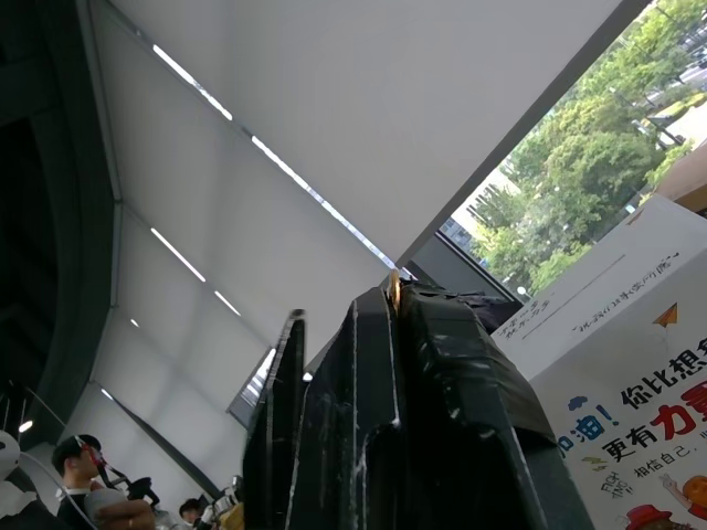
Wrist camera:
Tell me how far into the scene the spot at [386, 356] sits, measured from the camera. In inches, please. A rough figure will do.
Around 3 in.
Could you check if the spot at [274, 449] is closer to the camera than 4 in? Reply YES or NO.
YES.
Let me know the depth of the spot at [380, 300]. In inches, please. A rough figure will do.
3 in.
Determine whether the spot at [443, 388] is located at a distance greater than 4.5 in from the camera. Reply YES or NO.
NO.
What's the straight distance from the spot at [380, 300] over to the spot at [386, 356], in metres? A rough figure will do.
Just about 0.02 m.
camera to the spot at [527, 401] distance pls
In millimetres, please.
Somewhere near 62 mm.
